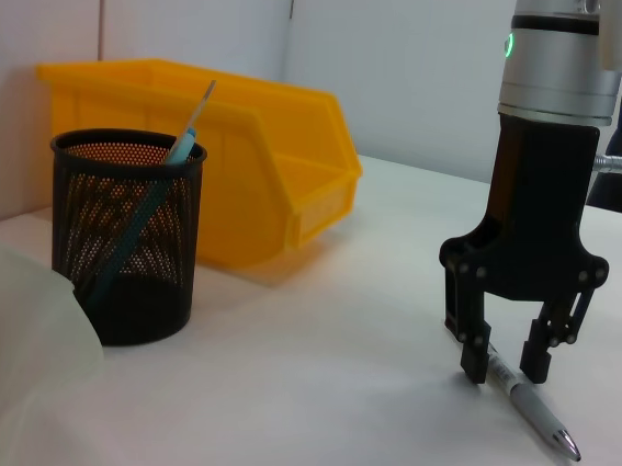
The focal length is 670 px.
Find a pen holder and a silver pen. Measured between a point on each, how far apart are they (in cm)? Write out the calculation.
Pen holder: pixel (125, 207), depth ≈ 34.7 cm
Silver pen: pixel (522, 395), depth ≈ 36.1 cm
Gap across the image ≈ 23.2 cm
Depth gap = 36.1 - 34.7 = 1.4 cm
Distance = √(gap across the image² + depth gap²) = √(23.2² + 1.4²) = 23.2 cm
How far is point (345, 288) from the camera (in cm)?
48.2
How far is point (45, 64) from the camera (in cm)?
52.3
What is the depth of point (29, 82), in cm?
51.3
